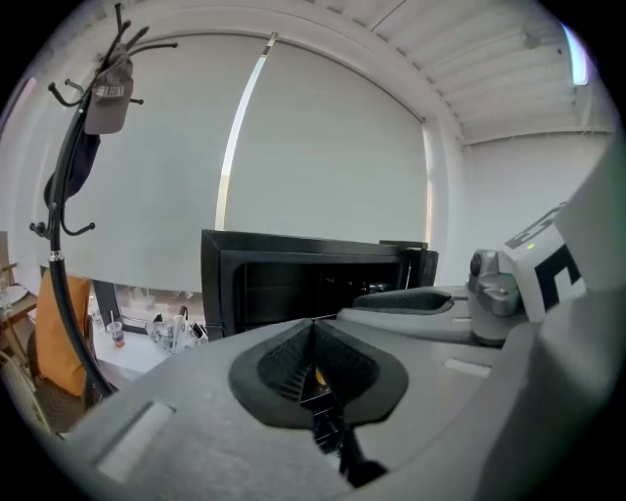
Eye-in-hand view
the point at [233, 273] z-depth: 152 mm
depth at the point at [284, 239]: 174 mm
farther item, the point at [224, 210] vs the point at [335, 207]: the point at [335, 207]
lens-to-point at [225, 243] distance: 146 mm
